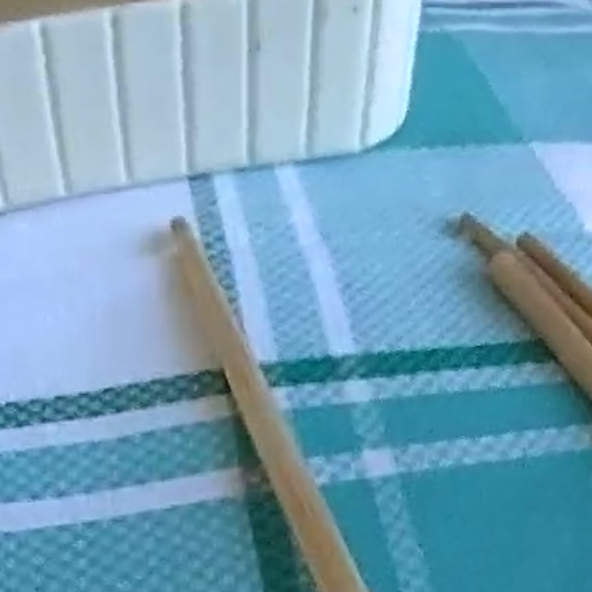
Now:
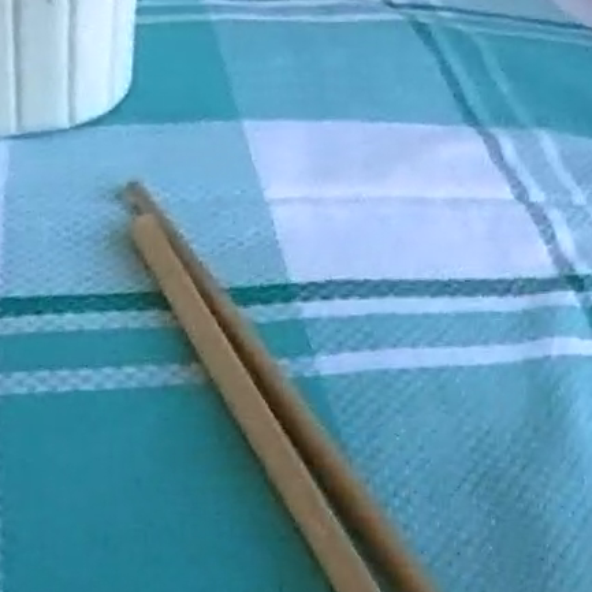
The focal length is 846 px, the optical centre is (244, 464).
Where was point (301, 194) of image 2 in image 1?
out of view
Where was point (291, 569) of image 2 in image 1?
out of view
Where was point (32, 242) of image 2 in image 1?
[372, 286]
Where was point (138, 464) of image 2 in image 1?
[572, 545]
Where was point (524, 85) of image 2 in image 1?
out of view
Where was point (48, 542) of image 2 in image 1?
out of view
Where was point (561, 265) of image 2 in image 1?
out of view
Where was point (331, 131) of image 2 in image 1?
out of view
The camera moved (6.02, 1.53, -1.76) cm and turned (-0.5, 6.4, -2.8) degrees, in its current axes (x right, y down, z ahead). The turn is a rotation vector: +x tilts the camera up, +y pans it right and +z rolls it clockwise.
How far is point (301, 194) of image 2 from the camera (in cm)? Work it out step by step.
Same point in image 1: out of view, so can't triangulate
Estimated depth ≈ 21.8 cm
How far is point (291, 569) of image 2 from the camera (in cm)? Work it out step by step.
Same point in image 1: out of view, so can't triangulate
Estimated depth ≈ 15.1 cm
